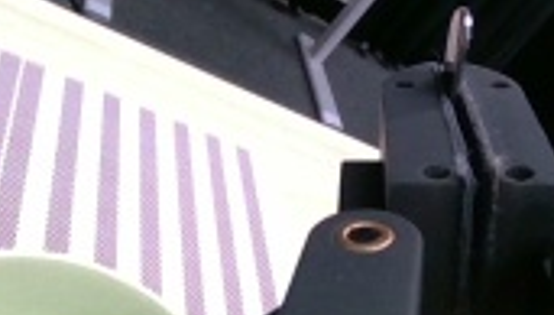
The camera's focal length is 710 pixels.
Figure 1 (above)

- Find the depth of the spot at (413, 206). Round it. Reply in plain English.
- The estimated depth of the spot at (413, 206) from the camera is 3 inches.
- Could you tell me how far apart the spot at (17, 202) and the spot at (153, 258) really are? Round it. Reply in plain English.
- distance from the spot at (17, 202) to the spot at (153, 258) is roughly 3 inches
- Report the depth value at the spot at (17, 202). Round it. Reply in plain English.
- Relative to the camera, the spot at (17, 202) sits at a depth of 13 inches.
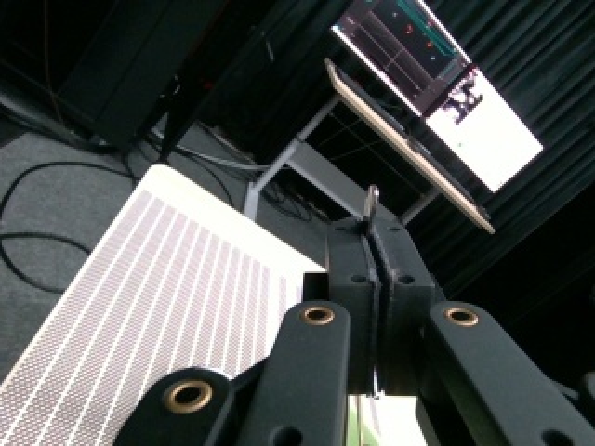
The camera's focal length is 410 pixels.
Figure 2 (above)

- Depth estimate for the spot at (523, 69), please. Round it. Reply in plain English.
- The distance between the lens and the spot at (523, 69) is 85 inches.
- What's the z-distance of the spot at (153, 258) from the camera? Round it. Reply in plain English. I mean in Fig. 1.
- The spot at (153, 258) sits 14 inches from the camera.
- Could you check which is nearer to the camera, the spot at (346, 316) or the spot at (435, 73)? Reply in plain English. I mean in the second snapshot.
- Comparing how far the spot at (346, 316) and the spot at (435, 73) are from the camera, the nearer is the spot at (346, 316).
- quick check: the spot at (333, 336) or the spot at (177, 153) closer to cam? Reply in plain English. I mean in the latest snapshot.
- Comparing the spot at (333, 336) with the spot at (177, 153), the nearer to the camera is the spot at (333, 336).
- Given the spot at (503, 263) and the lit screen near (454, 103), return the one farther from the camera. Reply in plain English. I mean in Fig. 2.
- Depth comparison of the spot at (503, 263) and the lit screen near (454, 103): the farther is the lit screen near (454, 103).
